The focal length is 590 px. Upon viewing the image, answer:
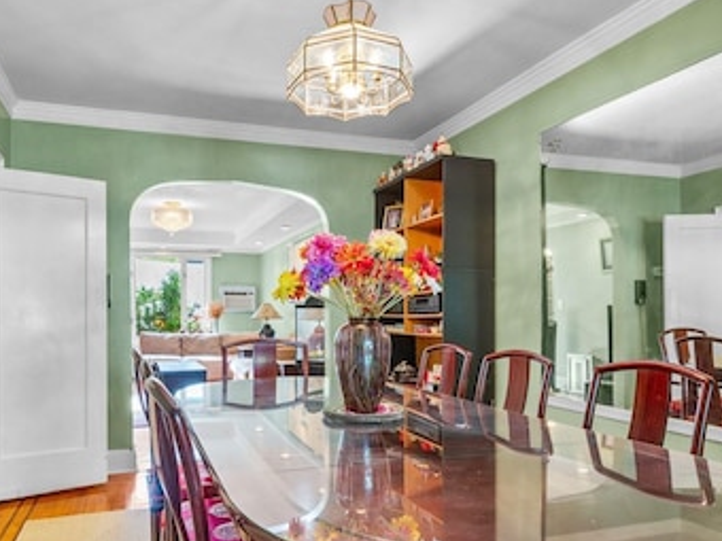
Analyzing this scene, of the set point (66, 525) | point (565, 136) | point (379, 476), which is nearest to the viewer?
point (379, 476)

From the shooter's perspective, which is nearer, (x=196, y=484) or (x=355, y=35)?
(x=196, y=484)

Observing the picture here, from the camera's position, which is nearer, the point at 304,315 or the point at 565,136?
the point at 565,136

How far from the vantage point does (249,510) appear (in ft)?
3.41

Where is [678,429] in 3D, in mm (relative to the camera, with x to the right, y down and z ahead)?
(1424, 731, 2730)

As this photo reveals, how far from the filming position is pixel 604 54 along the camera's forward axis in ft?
10.8

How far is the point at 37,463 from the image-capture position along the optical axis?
3.46 meters

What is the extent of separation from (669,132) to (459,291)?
1.50m

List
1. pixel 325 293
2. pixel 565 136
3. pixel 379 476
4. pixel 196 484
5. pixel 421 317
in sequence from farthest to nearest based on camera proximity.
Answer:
pixel 421 317 → pixel 565 136 → pixel 325 293 → pixel 379 476 → pixel 196 484

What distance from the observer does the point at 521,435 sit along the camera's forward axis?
1734 mm

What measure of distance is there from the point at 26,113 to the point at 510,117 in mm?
3295

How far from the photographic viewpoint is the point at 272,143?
4.77 m

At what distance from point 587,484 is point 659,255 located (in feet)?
6.73

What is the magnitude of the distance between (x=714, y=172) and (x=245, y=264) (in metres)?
10.4

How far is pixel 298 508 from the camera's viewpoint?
3.46ft

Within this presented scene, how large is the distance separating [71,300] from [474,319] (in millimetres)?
2683

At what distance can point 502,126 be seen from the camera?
4.08m

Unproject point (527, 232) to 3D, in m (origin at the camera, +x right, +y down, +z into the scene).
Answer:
(1.02, -0.22, 3.78)

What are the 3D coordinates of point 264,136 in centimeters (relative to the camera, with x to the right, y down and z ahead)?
(-78, -105, 473)

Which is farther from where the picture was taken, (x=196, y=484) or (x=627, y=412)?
(x=627, y=412)

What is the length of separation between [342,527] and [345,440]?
2.23 feet

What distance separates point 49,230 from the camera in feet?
12.1

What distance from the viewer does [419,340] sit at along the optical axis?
181 inches
